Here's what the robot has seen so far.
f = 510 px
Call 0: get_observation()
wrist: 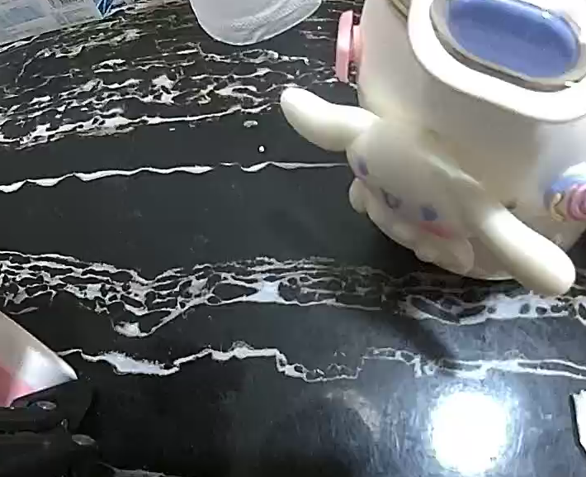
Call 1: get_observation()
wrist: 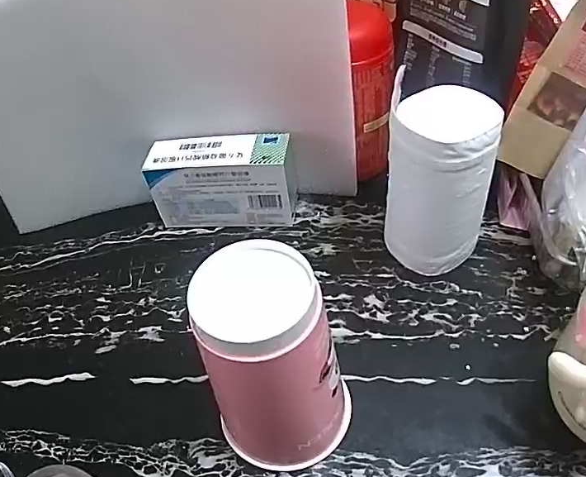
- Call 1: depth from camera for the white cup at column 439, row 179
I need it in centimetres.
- around 32.0 cm
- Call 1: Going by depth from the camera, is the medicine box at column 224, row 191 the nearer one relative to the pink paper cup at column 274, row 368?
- nope
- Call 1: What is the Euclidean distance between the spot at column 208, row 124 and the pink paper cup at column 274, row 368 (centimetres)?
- around 25.7 cm
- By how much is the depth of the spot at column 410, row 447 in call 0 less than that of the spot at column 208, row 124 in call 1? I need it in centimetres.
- 23.4 cm
